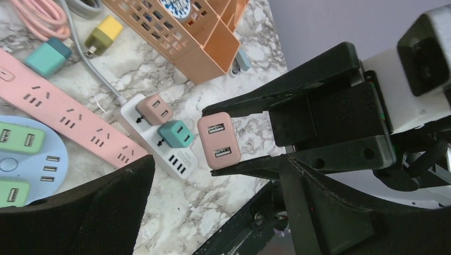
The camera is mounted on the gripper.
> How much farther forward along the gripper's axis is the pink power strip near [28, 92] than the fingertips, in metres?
0.124 m forward.
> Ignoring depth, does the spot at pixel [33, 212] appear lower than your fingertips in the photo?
Yes.
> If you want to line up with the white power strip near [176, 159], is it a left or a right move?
Looks like left.
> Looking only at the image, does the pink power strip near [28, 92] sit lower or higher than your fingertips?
In the image, the pink power strip near [28, 92] appears higher than the fingertips.
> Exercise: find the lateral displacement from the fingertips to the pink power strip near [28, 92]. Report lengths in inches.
Around 8.7 in to the left.
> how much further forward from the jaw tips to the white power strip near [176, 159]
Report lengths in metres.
0.132 m from the fingertips.
